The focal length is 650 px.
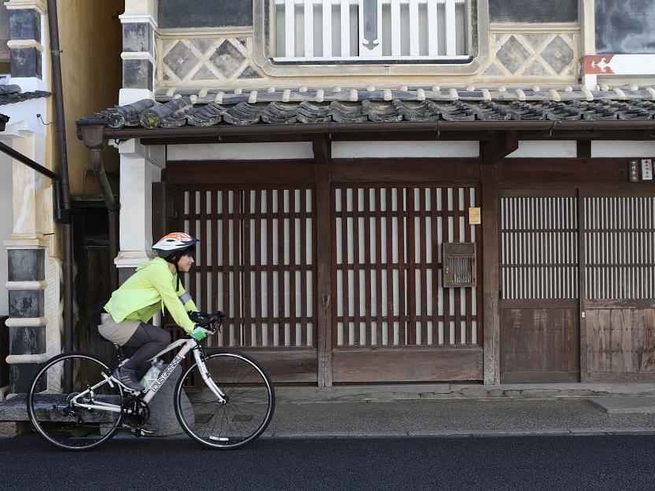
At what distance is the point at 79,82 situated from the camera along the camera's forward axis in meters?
9.21

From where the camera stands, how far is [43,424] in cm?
709

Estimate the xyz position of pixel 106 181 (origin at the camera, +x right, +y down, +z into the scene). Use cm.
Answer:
(-262, -76, 776)

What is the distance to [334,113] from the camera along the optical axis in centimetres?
718

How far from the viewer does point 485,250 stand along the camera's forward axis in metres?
8.77

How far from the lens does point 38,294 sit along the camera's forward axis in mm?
8082

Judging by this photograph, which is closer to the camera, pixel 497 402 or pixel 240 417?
pixel 240 417

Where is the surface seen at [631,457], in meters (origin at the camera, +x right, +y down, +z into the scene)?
(2.91, 2.03, 6.13)

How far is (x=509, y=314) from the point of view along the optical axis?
28.9ft

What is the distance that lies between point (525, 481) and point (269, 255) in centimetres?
465

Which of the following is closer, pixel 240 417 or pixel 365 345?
pixel 240 417

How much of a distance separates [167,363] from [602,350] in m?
5.75

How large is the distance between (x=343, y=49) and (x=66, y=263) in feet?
15.4

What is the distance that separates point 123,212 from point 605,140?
6381mm

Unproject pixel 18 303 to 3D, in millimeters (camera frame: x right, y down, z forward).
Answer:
(-3805, 712, 8077)

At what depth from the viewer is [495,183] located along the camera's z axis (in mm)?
8728

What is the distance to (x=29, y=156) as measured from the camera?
7.98 m

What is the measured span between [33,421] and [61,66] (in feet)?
15.2

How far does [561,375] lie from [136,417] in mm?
5564

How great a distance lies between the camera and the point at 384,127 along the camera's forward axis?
7.15m

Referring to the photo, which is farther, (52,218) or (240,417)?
(52,218)
